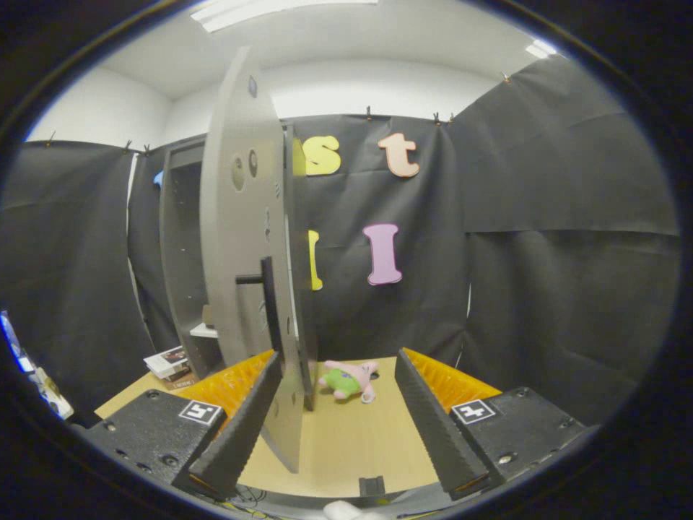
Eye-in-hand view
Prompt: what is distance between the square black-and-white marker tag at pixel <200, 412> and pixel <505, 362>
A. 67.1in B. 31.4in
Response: A

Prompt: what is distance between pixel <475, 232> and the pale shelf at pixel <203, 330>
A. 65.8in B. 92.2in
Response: A

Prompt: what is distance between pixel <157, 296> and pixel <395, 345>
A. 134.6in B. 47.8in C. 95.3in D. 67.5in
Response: D

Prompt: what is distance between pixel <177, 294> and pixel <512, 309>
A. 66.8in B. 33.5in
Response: A

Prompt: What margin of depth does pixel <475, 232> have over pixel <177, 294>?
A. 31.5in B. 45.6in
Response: A

